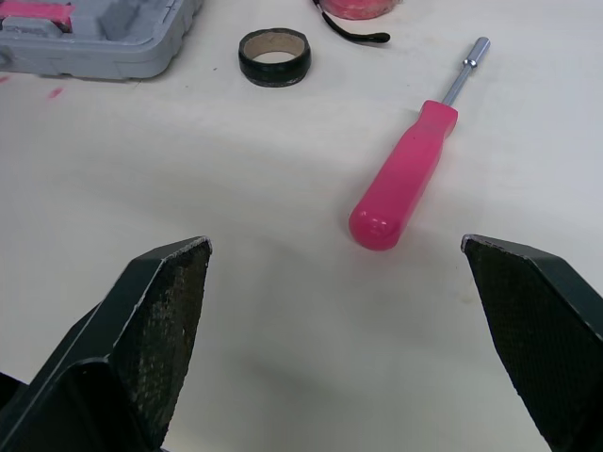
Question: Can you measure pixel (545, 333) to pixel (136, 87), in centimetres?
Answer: approx. 22.9 cm

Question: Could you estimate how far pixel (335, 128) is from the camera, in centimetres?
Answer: approx. 20.2 cm

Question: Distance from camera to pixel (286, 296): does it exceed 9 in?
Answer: no

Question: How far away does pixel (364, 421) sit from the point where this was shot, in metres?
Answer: approx. 0.112 m

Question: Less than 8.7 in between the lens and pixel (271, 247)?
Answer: yes

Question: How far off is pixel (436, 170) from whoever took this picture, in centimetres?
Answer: approx. 18.3 cm

